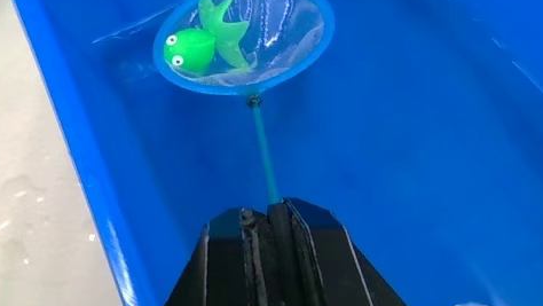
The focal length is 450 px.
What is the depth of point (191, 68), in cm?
18.7
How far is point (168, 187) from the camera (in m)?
0.209
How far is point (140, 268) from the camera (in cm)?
13.2
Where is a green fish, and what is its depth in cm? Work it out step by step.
Position in the image: (191, 49)
Edges: (175, 34), (243, 36)
Size in pixels = √((243 - 175)² + (36 - 34)²) = 68 px
True size ≈ 2.9 cm
Distance from the camera = focal length · true size / size in pixels = 450 · 2.9 / 68 = 19.2 cm
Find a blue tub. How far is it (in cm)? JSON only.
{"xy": [510, 99], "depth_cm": 18.9}
